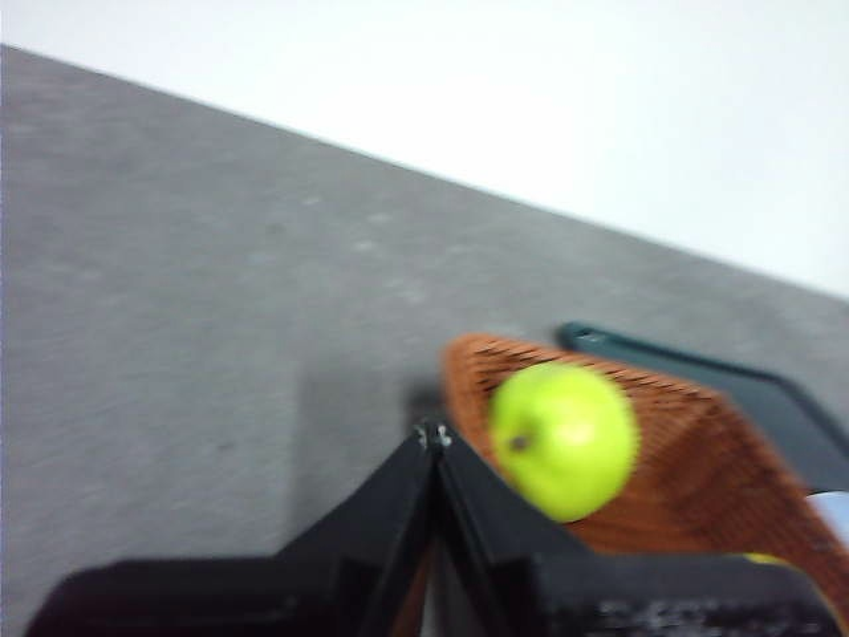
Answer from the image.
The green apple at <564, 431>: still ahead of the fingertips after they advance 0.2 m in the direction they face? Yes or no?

No.

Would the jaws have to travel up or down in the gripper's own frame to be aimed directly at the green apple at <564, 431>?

Down.

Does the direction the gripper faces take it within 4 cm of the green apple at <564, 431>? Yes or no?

No.

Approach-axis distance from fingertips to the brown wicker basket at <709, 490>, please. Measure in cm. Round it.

18 cm.

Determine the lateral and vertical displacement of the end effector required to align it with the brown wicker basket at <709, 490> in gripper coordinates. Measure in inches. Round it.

Right by 6 in, down by 6 in.

